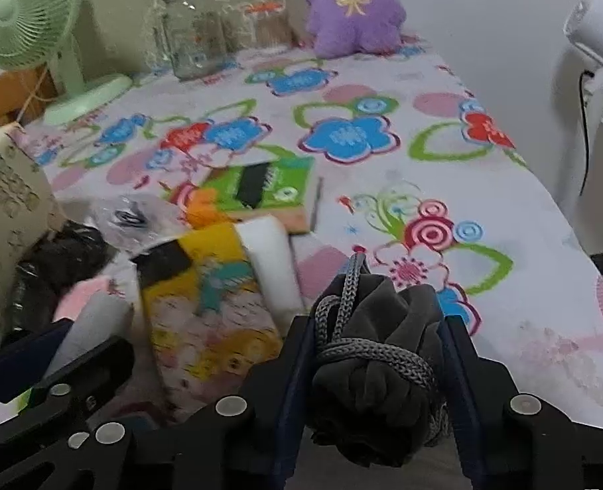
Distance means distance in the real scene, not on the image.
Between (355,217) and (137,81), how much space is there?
58.3 centimetres

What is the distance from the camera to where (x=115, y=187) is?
0.334 m

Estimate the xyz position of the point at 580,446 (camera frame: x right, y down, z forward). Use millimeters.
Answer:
(52, 41, 59)

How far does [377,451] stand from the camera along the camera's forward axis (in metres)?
0.095

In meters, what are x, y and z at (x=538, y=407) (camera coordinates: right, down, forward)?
(0.046, 0.034, 0.067)

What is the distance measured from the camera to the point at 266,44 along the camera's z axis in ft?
1.914

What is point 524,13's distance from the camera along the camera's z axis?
0.563 m

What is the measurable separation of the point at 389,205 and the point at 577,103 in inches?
27.70

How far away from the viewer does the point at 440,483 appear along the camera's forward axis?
120mm

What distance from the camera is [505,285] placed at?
18.0 centimetres

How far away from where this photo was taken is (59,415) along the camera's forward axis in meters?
0.092

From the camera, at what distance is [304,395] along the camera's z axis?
96 mm

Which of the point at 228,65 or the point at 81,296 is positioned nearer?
the point at 81,296

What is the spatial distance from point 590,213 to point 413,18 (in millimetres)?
683

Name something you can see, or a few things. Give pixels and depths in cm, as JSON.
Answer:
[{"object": "dark grey drawstring pouch", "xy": [381, 354], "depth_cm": 9.9}]

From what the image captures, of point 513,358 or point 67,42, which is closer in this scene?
point 513,358

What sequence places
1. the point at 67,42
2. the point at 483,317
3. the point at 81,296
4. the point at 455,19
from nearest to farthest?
the point at 483,317
the point at 81,296
the point at 67,42
the point at 455,19

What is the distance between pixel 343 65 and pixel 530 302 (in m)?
0.412
